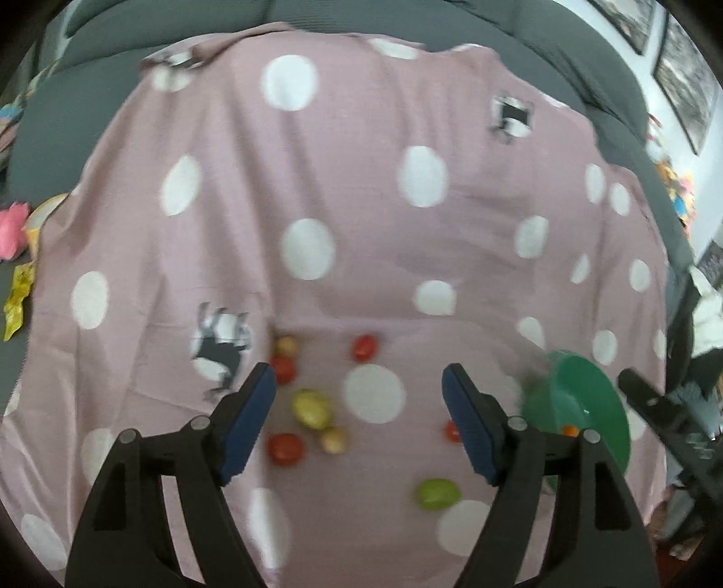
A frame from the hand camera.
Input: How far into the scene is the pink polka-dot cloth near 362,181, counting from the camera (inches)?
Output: roughly 11.9in
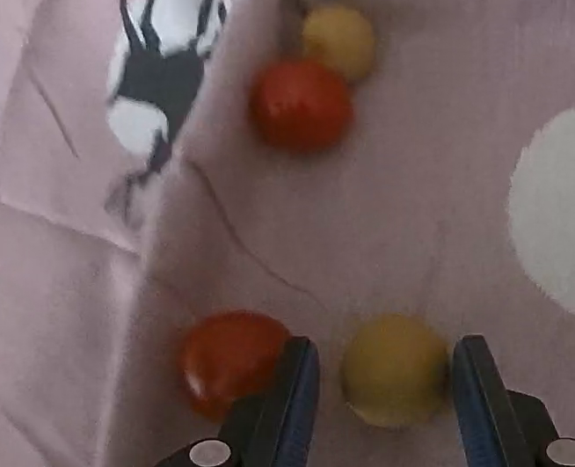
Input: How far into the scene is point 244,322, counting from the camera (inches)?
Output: roughly 5.4in
